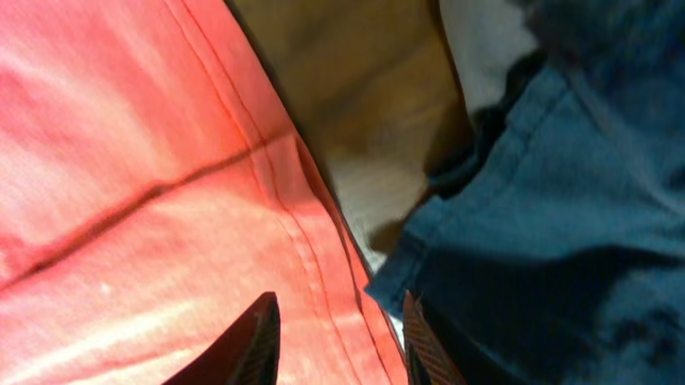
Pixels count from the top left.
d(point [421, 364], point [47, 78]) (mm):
166
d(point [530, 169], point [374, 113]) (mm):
58
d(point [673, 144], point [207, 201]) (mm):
156
